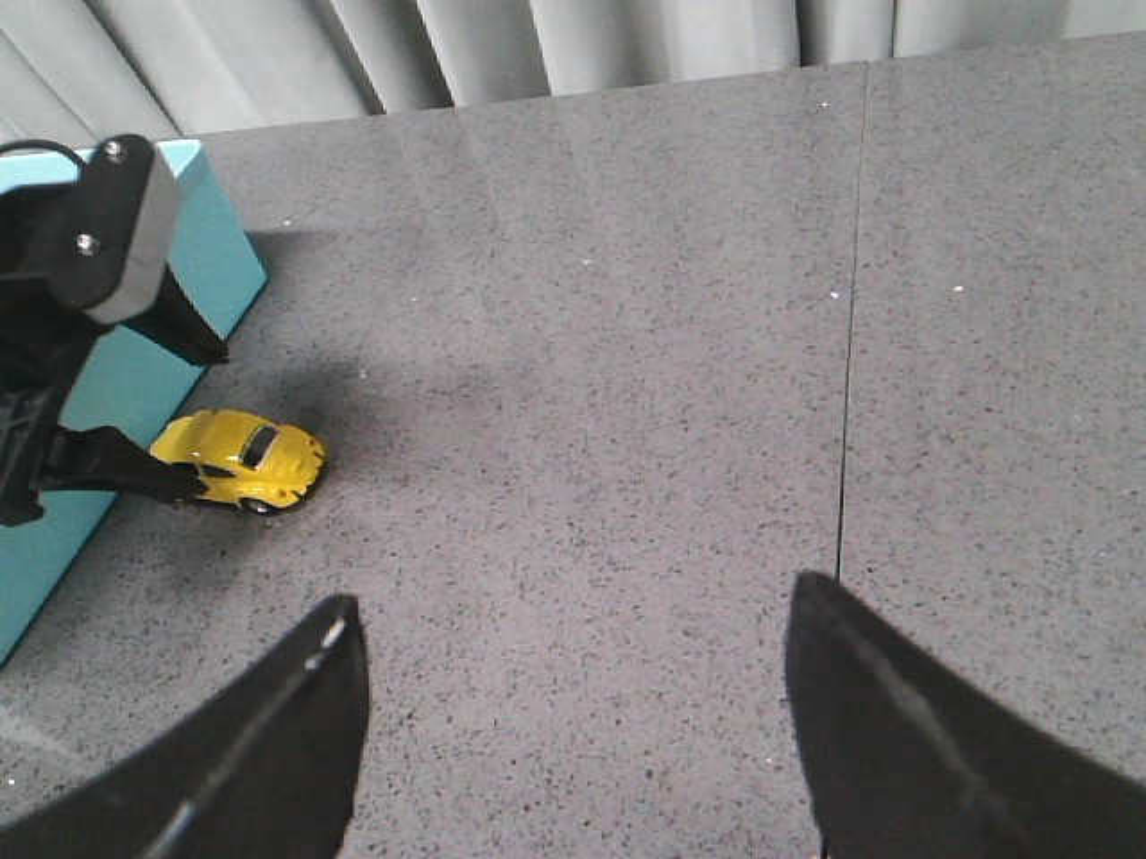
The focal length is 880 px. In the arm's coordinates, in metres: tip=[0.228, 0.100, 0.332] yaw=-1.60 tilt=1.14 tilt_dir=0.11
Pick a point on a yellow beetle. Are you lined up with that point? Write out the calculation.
Yellow beetle: pixel (256, 464)
Where the gripper would land if lowered vertically: below the picture
Offset right in the picture ≈ -0.221 m
Offset up in the picture ≈ 0.228 m
Picture right, in the arm's axes = (cos(yaw), sin(yaw)) = (cos(-1.60), sin(-1.60)) = (-0.029, -1.000)
Picture up, in the arm's axes = (-sin(yaw), cos(yaw)) = (1.000, -0.029)
Move = offset right × picture right + offset up × picture up = -0.221 × (-0.029, -1.000) + 0.228 × (1.000, -0.029) = (0.234, 0.214) m
New position = tip + move = (0.228, 0.100) + (0.234, 0.214) = (0.462, 0.314) m
Length of the move = √(0.234² + 0.214²) = 0.317 m
Lined up (within 0.02 m)? 0.317 ≥ 0.02, so no
